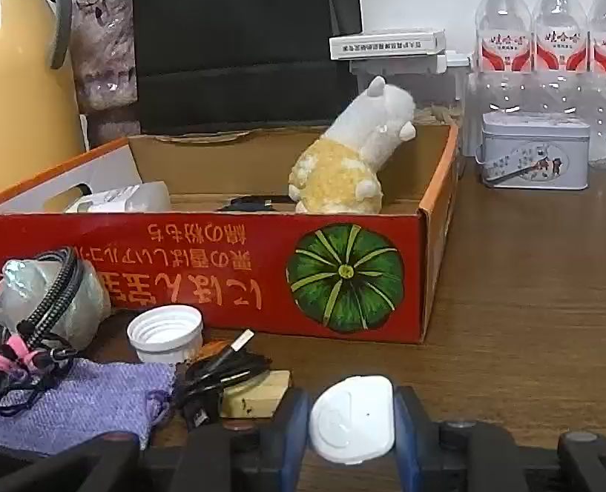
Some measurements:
I'd like to know which is nearer the camera: the small white rounded case or point (x=423, y=71). Reply in plain English.
The small white rounded case, by the look of it.
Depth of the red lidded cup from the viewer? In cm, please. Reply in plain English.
No red lidded cup in view, so I can't say.
